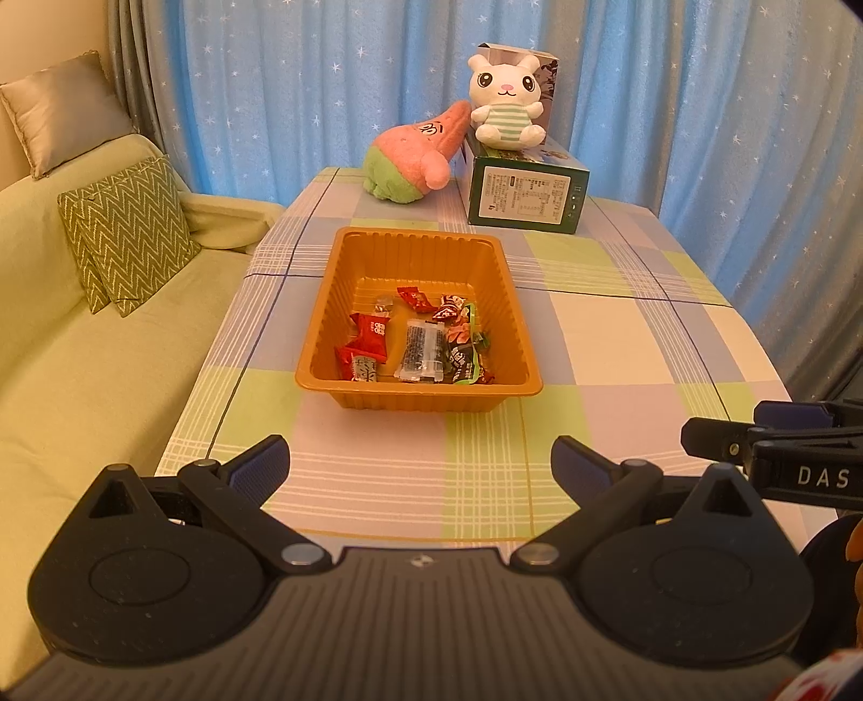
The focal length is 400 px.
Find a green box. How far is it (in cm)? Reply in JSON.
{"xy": [532, 188], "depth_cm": 62.9}
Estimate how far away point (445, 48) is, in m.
0.79
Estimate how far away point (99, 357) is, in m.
0.81
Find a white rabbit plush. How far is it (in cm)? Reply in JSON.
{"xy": [505, 93], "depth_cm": 56.2}
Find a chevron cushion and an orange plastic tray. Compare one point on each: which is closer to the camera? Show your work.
Chevron cushion: at (127, 229), depth ≈ 89.2 cm
Orange plastic tray: at (370, 261), depth ≈ 53.0 cm
Depths: 53.0 < 89.2
Closer: orange plastic tray
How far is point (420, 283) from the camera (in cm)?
54.3
